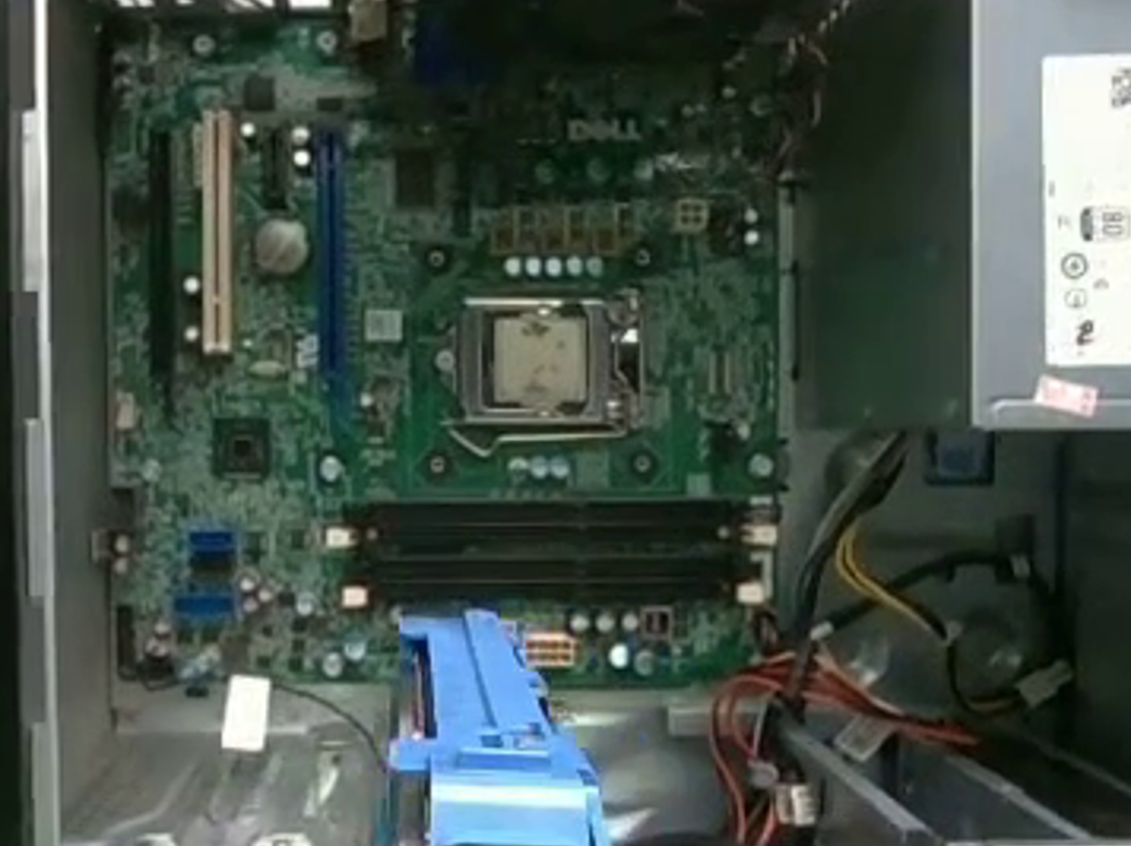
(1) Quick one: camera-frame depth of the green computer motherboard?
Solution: 18.1 inches
